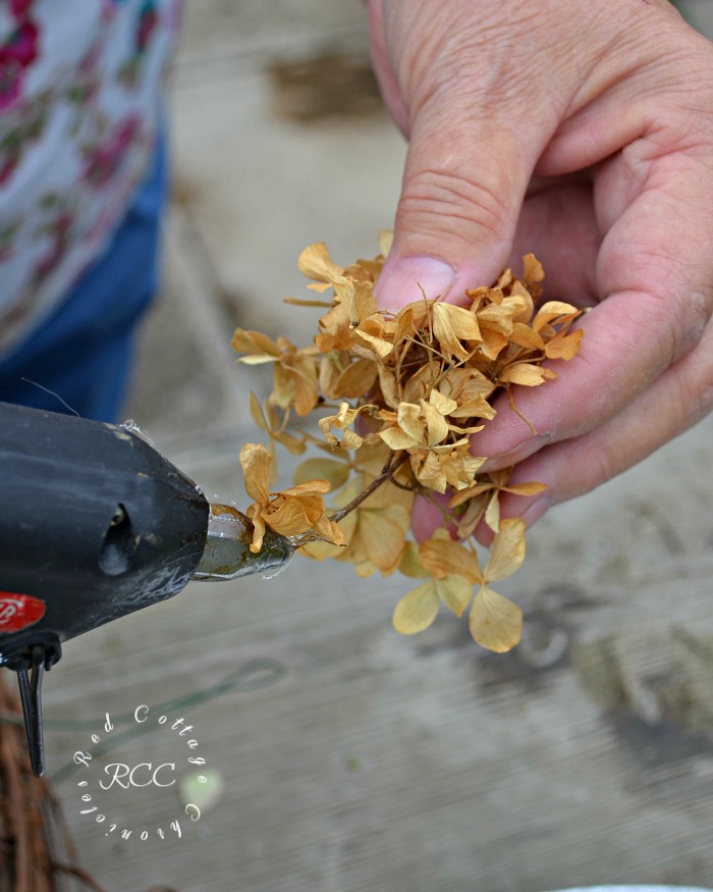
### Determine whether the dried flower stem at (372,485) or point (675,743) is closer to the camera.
the dried flower stem at (372,485)

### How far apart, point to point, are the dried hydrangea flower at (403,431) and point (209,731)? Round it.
around 7 inches

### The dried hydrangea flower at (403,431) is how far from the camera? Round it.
around 11 inches

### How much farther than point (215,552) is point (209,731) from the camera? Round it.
around 7 inches

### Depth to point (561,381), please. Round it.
around 12 inches

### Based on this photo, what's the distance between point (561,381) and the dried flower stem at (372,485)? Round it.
around 2 inches

